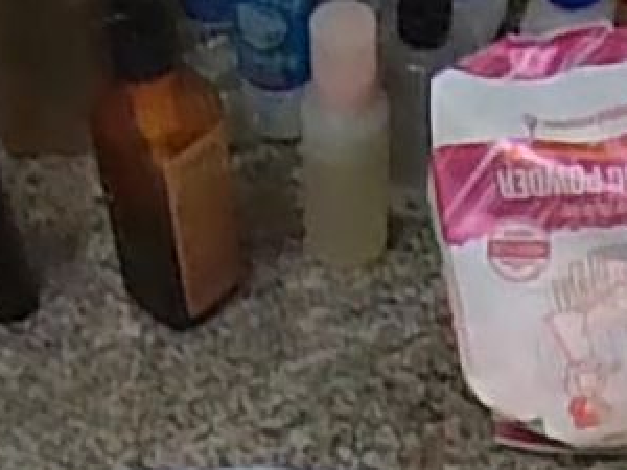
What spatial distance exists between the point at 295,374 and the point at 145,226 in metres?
0.115

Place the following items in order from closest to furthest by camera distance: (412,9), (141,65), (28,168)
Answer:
(141,65) → (412,9) → (28,168)

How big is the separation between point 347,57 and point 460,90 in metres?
0.066

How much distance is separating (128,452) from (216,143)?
169mm

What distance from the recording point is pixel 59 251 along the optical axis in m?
0.834

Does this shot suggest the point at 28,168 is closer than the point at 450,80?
No

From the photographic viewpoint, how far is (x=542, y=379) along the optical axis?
0.690m

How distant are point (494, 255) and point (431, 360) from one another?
102 millimetres

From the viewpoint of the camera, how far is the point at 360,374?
2.541 ft

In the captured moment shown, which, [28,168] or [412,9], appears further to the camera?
[28,168]

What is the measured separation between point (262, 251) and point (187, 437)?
139 millimetres

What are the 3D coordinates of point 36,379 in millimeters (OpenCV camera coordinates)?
(-149, 78, 776)

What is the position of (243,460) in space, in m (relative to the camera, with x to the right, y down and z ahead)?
(-0.036, 0.115, 0.733)

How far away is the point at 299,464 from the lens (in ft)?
2.414

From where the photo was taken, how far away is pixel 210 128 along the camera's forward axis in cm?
70.3

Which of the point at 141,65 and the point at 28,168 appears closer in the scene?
the point at 141,65

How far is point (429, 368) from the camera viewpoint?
0.776 metres

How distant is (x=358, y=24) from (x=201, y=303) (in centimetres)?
16.9

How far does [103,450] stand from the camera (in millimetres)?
746

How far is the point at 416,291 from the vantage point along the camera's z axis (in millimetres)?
811

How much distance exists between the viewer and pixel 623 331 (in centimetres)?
68.7

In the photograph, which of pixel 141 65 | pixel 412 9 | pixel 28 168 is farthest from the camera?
pixel 28 168

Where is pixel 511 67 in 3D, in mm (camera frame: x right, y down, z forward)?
(98, -83, 707)
